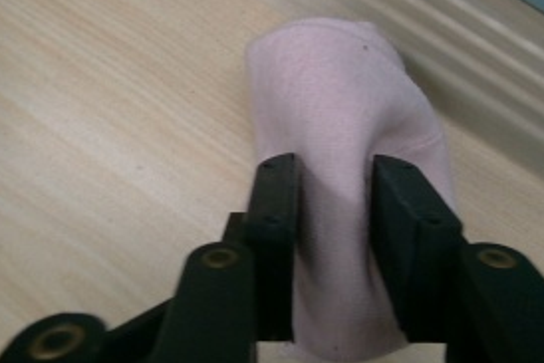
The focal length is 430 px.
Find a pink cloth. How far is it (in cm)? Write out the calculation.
Position in the image: (342, 110)
Edges: (326, 19), (392, 350)
Apparent size = √((392 - 326)² + (350 - 19)²) = 338 px
Actual size ≈ 8.5 cm
Depth = focal length · actual size / apparent size = 430 · 8.5 / 338 = 10.8 cm
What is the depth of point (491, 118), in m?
0.146
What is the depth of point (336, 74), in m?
0.104
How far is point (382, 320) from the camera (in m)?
0.096
